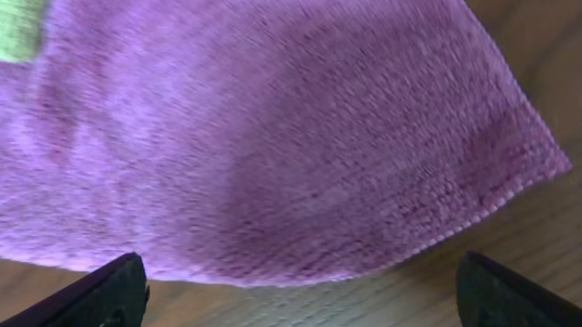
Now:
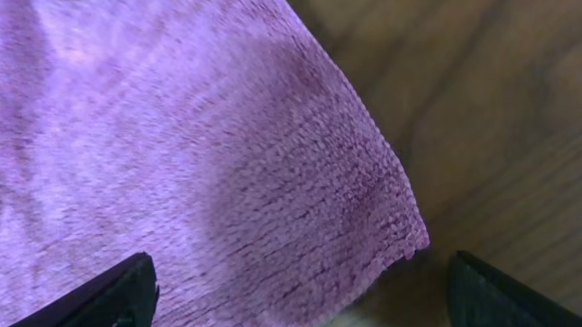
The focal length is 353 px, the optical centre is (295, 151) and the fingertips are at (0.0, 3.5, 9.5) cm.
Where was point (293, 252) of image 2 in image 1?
[411, 177]
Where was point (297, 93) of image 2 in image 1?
[422, 28]
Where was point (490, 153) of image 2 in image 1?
out of view
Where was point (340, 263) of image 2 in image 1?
[466, 187]
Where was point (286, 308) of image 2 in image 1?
[408, 226]
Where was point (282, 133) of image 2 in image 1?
[408, 64]
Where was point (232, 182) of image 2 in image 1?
[351, 108]
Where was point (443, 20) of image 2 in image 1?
out of view
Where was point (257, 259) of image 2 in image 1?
[372, 183]
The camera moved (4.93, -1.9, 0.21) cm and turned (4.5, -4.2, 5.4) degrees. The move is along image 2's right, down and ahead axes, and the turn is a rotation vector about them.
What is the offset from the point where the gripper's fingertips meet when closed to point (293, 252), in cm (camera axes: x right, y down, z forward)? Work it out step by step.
In image 1: (411, 177)
Lens distortion: small
Corrected for the turn = (411, 177) rotated by (-4.5, 4.2, -5.4) degrees = (445, 193)
Parallax in x = 445 - 293 = 152 px
Pixels from centre = 445 - 295 = 150 px
Depth = (focal length × move right - pixels from centre × move ahead) / parallax = (353 × 4.93 - 150 × 0.21) / 152 = (1740.29 - 31.5) / 152 = 1708.79 / 152 = 11.2 cm
Right of the camera = (x - centre x) × depth / focal length = (293 - 295) × 11.2 / 353 = -0.1 cm
Down from the camera = (y - centre y) × depth / focal length = (252 - 151) × 11.2 / 353 = 3.2 cm
From the fingertips = (right, down, depth) - fingertips = (-0.1, 3.2, 11.2) - (0.0, 3.5, 9.5) = (-0.1, -0.3, 1.7) cm
Between the fingers? no
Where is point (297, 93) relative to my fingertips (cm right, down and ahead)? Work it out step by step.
In image 1: (422, 28)
Lens distortion: small
Corrected for the turn = (422, 28) rotated by (-4.5, 4.2, -5.4) degrees = (437, 43)
Parallax in x = 437 - 297 = 140 px
Pixels from centre = 437 - 295 = 142 px
Depth = (focal length × move right - pixels from centre × move ahead) / parallax = (353 × 4.93 - 142 × 0.21) / 140 = (1740.29 - 29.82) / 140 = 1710.47 / 140 = 12.2 cm
Right of the camera = (x - centre x) × depth / focal length = (297 - 295) × 12.2 / 353 = 0.1 cm
Down from the camera = (y - centre y) × depth / focal length = (93 - 151) × 12.2 / 353 = -2.0 cm
From the fingertips = (right, down, depth) - fingertips = (0.1, -2.0, 12.2) - (0.0, 3.5, 9.5) = (0.1, -5.5, 2.7) cm
Between the fingers? no
